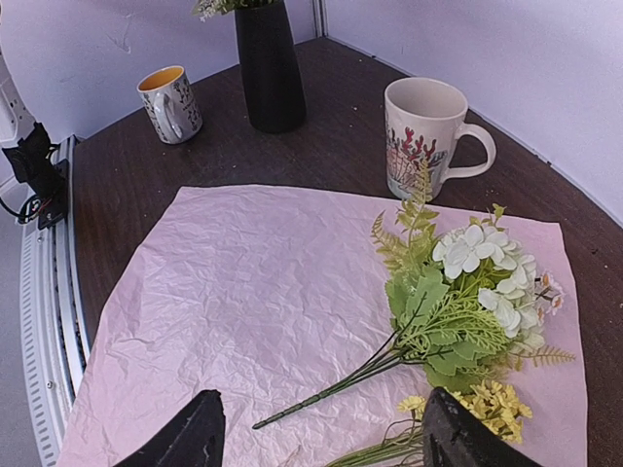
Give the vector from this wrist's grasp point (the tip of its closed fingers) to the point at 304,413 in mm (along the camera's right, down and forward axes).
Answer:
(-13, 113, 182)

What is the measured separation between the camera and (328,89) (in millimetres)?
609

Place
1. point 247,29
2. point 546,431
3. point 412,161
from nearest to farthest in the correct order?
point 546,431 → point 412,161 → point 247,29

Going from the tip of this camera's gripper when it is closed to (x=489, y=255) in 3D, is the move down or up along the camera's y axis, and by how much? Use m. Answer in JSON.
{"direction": "up", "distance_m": 0.036}

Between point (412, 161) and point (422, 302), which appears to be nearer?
point (422, 302)

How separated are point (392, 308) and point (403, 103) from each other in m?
0.23

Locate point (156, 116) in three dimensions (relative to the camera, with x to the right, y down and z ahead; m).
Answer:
(-0.253, -0.182, 0.459)

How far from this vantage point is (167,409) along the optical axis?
27.7 cm

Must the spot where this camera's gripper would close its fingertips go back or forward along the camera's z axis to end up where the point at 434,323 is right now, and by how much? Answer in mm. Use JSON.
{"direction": "forward", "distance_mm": 173}

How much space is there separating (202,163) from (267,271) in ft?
0.79

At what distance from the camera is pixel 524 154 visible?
0.46m

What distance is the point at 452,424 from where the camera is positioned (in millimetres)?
68

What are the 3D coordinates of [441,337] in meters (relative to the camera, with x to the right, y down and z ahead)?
(0.107, 0.091, 0.260)

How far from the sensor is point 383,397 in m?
0.28

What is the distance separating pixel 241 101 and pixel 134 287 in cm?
41.8

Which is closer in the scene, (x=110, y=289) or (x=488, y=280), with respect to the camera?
(x=488, y=280)

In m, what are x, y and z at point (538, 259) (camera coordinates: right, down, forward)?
(0.275, 0.034, 0.344)

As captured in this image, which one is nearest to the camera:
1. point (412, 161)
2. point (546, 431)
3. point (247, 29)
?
point (546, 431)

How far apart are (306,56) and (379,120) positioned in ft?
1.07

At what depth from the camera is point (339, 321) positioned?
1.074ft

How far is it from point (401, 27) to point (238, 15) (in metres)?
0.39

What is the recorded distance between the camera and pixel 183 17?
614mm

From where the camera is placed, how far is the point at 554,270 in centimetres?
33.0

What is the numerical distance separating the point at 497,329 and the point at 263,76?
1.434 ft

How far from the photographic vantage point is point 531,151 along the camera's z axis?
0.49 m

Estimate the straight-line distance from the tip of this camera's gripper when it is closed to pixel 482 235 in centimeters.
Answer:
20.1

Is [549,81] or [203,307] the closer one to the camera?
[203,307]
